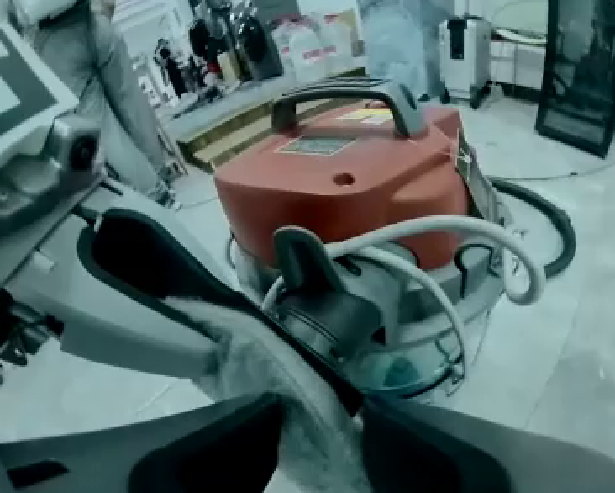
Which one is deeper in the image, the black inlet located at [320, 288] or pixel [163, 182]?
Pixel [163, 182]
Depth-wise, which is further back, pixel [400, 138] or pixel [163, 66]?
Pixel [163, 66]
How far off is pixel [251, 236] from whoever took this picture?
0.190 m
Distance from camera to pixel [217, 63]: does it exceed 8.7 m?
No
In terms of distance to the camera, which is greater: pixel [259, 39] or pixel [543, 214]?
Pixel [259, 39]
